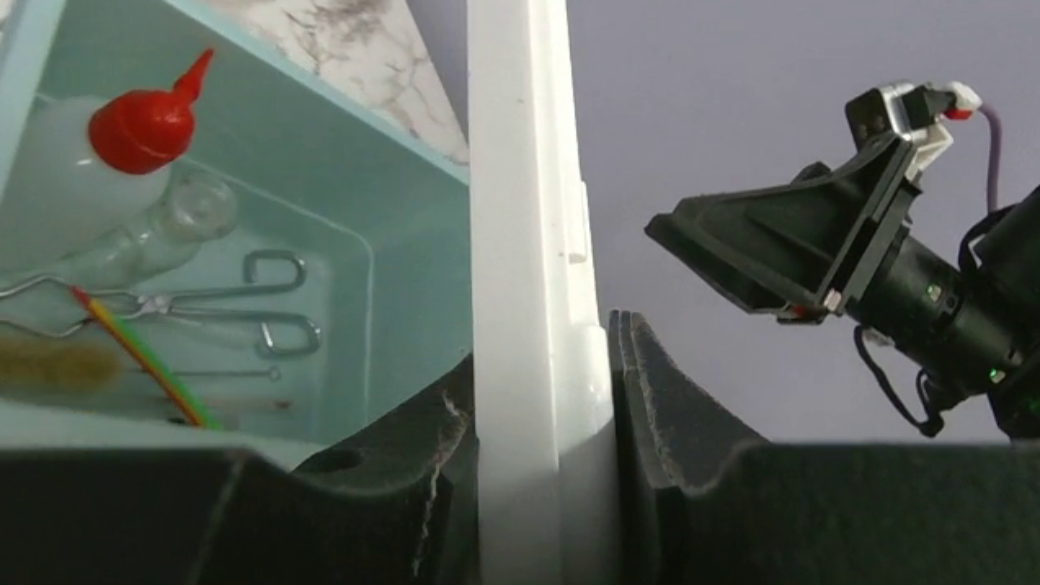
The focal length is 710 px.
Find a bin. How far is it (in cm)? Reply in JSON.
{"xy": [8, 113], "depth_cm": 25.1}
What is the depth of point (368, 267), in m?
0.53
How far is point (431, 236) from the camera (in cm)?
51.7
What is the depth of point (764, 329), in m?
0.76
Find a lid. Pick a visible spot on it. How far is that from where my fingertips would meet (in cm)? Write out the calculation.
Where the fingertips would meet: at (574, 325), depth ~ 14.9 cm
Lid: at (523, 162), depth ~ 10.1 cm
Ahead = object depth - fingertip depth = 10.1 - 14.9 = -4.8 cm
Right of the fingertips ~ -0.5 cm
Down from the fingertips ~ -2.9 cm
Total distance = sqrt(ahead**2 + right**2 + down**2) = sqrt((-4.8)**2 + (-0.5)**2 + (-2.9)**2) = 5.6 cm
